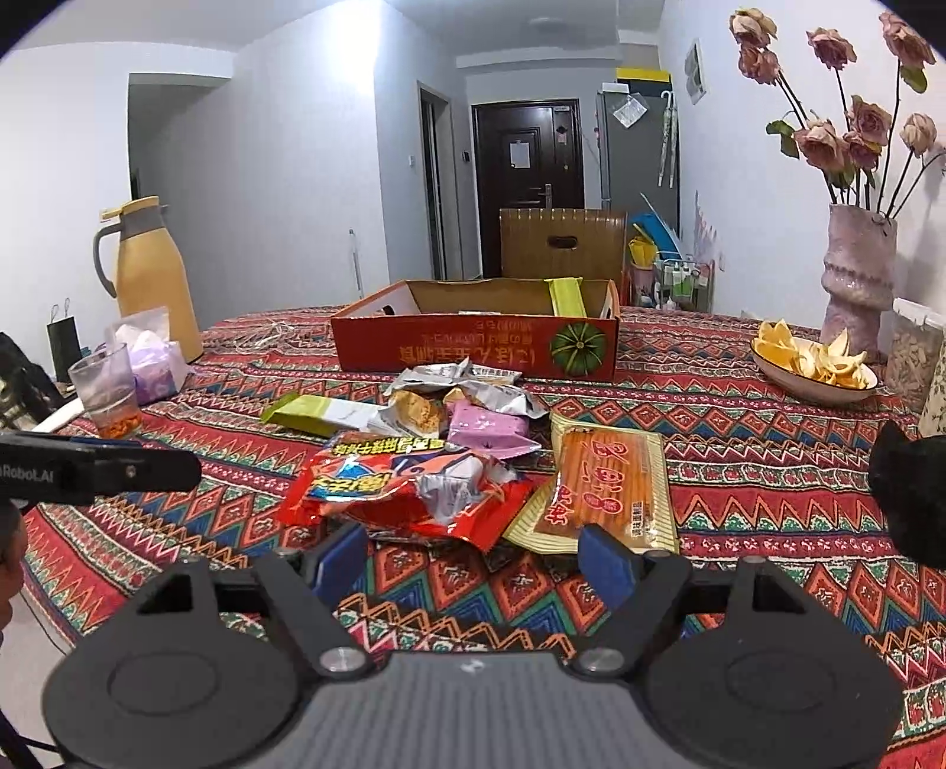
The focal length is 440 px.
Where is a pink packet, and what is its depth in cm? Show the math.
Pixel: (485, 427)
Opposite edges: (450, 419), (540, 449)
Span in the image = √((540 − 450)² + (449 − 419)²) = 95 px
Actual span ≈ 7.5 cm
Depth = focal length × actual span ÷ span in the image = 440 × 7.5 ÷ 95 = 34.7 cm
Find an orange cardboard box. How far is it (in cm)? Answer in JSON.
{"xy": [473, 349], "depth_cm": 46.9}
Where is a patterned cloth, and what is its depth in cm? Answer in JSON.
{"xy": [769, 474], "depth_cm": 28.6}
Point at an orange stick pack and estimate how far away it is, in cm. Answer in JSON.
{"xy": [609, 485], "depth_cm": 27.3}
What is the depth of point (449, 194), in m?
3.890
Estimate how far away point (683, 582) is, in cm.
7.8
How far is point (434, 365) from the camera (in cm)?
47.5
